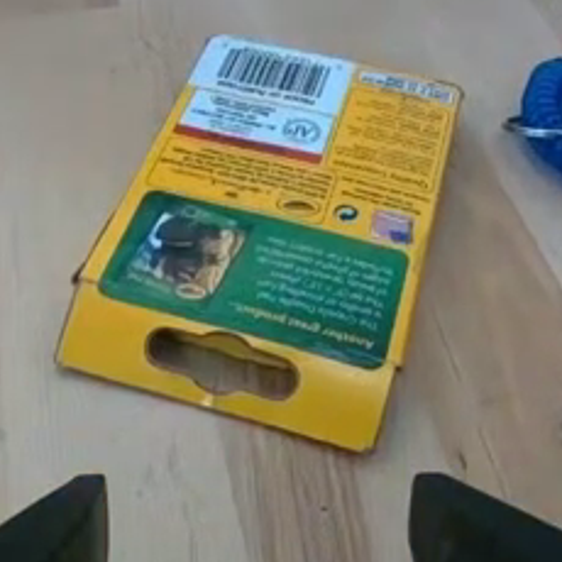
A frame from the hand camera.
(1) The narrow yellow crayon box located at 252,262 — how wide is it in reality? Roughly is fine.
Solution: 69 mm
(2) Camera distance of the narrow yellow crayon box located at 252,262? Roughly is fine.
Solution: 173 mm
